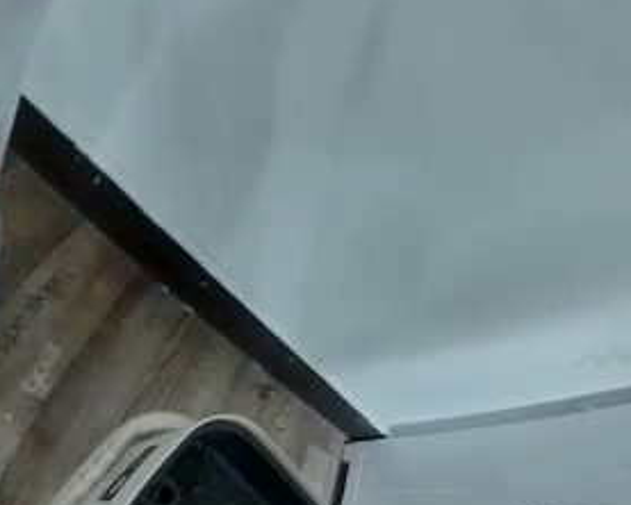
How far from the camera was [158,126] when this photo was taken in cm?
31.7

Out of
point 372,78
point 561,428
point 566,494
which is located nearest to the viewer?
point 372,78

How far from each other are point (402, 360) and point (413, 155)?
0.269m

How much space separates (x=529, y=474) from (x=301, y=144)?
1.644 feet

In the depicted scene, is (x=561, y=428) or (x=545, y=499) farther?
(x=561, y=428)

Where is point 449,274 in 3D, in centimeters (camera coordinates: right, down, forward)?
(13.7, 1.7, 34.4)

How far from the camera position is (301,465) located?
0.474 metres

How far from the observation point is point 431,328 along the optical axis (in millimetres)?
391

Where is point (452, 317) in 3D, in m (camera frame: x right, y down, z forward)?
(0.156, 0.068, 0.374)

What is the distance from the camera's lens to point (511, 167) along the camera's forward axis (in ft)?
0.887

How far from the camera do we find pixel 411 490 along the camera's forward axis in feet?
1.463

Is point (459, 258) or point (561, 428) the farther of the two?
point (561, 428)

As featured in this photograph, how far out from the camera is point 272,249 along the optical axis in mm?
378

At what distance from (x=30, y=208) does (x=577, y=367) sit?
69.3 cm

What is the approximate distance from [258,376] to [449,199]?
358mm

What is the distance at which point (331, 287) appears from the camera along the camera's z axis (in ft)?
1.283

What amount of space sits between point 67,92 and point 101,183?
0.332ft

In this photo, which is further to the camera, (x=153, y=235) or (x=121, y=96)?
(x=153, y=235)

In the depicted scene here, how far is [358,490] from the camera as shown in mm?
490

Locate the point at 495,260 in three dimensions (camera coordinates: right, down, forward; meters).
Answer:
(0.174, 0.000, 0.321)

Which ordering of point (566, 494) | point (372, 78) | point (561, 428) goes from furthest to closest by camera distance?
1. point (561, 428)
2. point (566, 494)
3. point (372, 78)

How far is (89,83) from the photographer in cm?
29.7

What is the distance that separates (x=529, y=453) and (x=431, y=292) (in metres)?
0.301
